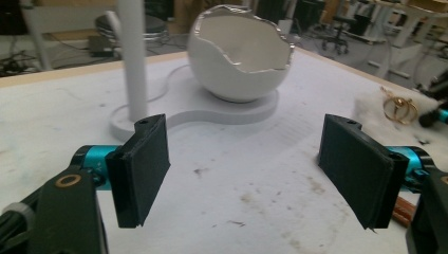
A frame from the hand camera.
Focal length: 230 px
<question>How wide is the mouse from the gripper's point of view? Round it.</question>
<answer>I don't see any mouse in this image.</answer>
